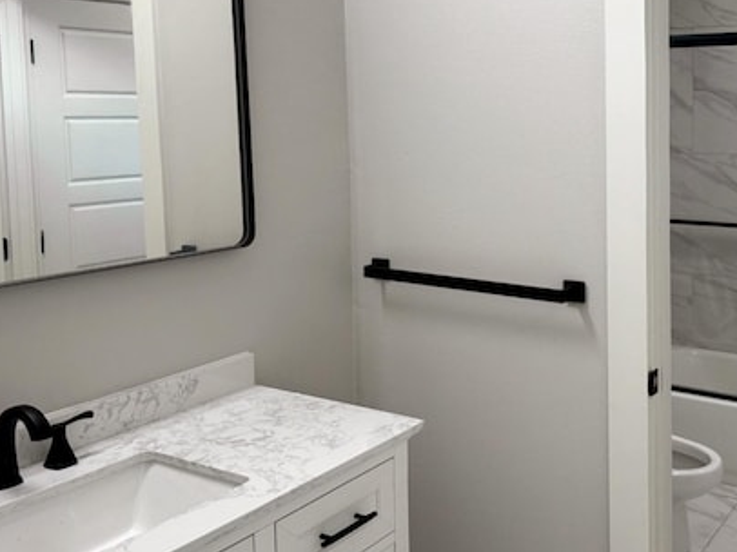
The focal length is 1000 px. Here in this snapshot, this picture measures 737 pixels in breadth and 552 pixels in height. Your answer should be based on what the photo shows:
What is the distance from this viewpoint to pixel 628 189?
1994mm

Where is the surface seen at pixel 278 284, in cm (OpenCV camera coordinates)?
(-21, 2, 231)

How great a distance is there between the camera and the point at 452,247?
7.60 feet

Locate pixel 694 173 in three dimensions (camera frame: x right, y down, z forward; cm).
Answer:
(137, -43, 410)

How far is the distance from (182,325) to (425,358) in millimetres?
627

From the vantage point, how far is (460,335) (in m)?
2.35

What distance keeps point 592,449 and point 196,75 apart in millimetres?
1152

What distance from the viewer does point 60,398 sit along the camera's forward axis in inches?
73.4

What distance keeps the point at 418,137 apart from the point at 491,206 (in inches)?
10.0

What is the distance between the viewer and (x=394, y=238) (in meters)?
2.43

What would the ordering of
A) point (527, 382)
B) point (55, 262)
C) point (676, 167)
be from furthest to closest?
point (676, 167) → point (527, 382) → point (55, 262)

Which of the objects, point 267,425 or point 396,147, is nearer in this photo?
point 267,425

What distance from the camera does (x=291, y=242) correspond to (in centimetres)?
234

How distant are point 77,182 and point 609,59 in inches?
41.6

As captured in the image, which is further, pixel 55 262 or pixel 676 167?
pixel 676 167

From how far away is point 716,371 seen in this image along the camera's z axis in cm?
405

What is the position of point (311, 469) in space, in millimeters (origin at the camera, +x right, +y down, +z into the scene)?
(-95, 322, 1671)

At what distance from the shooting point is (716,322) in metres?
4.09

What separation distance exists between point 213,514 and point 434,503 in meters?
1.04

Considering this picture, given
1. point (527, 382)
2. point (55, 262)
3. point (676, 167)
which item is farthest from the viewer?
point (676, 167)

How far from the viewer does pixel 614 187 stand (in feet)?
6.60

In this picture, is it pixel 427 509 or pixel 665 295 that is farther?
pixel 427 509

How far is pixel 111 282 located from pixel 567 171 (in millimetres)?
957
